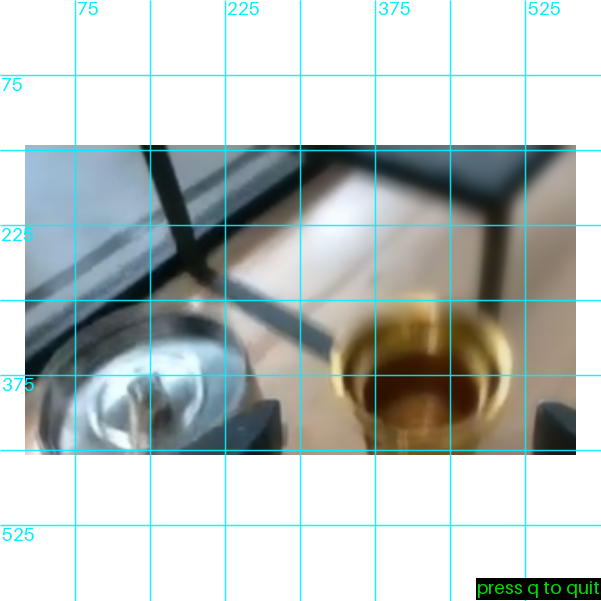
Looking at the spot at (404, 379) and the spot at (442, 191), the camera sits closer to the spot at (404, 379).
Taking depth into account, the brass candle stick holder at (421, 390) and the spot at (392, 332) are 0.012 m apart.
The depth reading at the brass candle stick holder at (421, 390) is 0.104 m.
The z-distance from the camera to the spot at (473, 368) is 0.099 m.
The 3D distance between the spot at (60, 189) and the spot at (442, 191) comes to 2.269 m.
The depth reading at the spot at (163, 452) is 0.179 m.
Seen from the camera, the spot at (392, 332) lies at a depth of 0.104 m.
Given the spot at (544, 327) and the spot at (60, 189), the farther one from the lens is the spot at (60, 189).
